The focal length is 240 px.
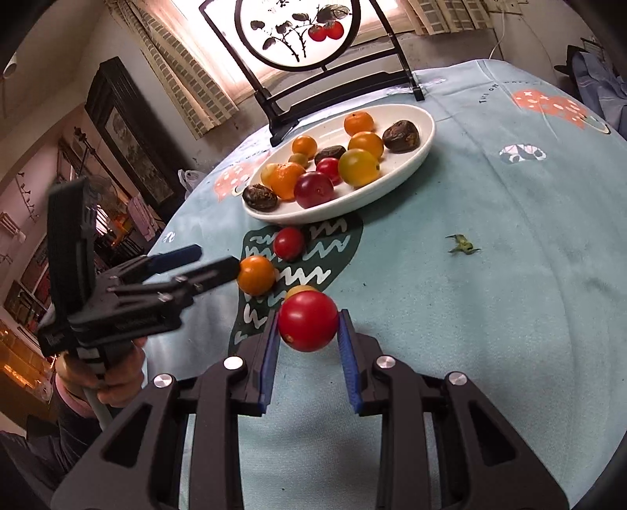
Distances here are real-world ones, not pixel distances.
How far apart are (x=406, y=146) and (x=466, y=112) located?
0.426ft

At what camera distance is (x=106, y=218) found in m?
2.386

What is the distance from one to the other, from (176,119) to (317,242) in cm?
167.6

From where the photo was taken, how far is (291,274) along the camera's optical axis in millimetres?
215

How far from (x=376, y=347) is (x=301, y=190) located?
17.1cm

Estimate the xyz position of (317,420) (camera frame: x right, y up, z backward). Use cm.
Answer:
(0.4, -9.5, -11.6)

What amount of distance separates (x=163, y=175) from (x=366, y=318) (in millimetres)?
1789

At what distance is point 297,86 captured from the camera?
1.508ft

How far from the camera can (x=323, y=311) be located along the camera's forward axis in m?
0.108

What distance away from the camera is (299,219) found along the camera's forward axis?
0.211m

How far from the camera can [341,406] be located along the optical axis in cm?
11.7

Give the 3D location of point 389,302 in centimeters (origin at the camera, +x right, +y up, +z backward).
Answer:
(5.1, -3.0, -14.8)

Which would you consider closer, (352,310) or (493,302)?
(493,302)

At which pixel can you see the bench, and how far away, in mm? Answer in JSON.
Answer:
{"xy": [490, 294], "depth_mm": 112}

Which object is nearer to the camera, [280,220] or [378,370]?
[378,370]

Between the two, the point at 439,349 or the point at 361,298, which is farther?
the point at 361,298

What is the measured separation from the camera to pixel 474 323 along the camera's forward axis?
10.8cm

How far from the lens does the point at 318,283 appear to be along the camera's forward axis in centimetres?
19.3
